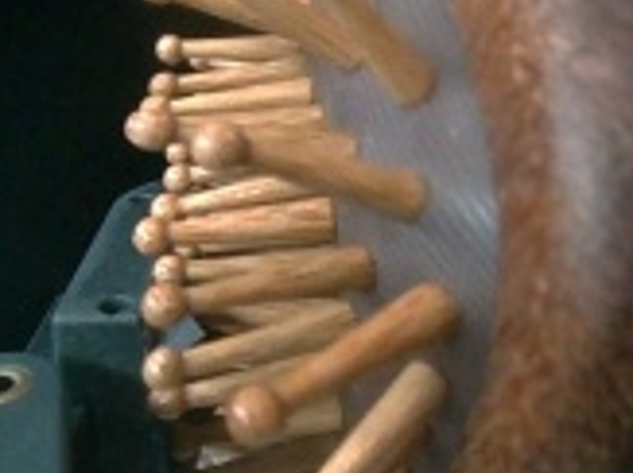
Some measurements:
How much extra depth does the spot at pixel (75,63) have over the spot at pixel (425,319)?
around 41.0 inches
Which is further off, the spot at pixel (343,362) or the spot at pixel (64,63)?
the spot at pixel (64,63)
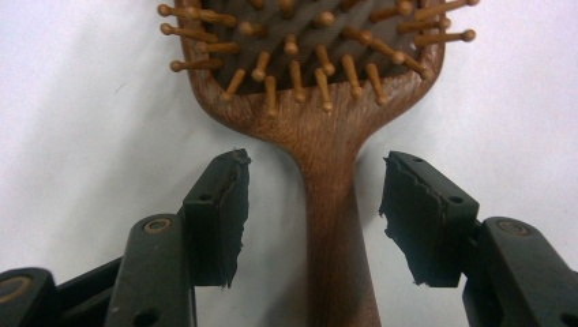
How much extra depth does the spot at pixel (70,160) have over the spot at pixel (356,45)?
around 1.6 inches
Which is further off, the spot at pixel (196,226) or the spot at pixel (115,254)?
the spot at pixel (115,254)
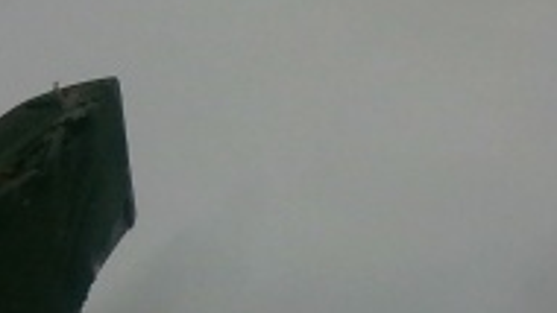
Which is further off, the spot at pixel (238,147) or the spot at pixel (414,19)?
the spot at pixel (414,19)
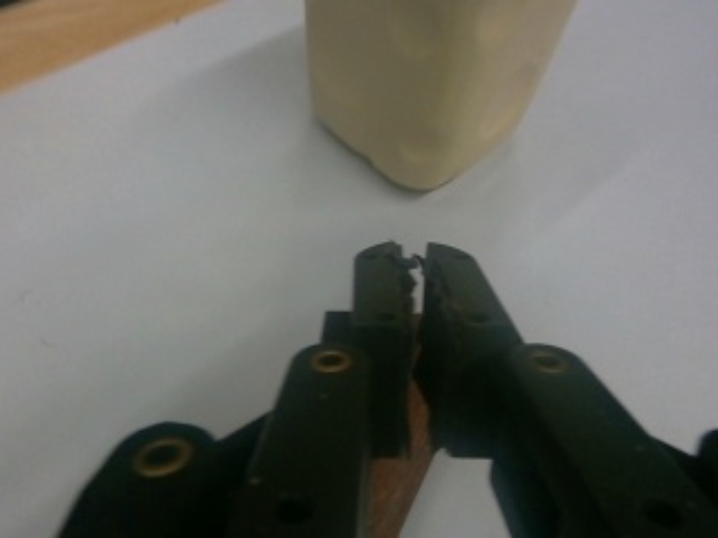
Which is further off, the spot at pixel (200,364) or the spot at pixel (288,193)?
the spot at pixel (288,193)
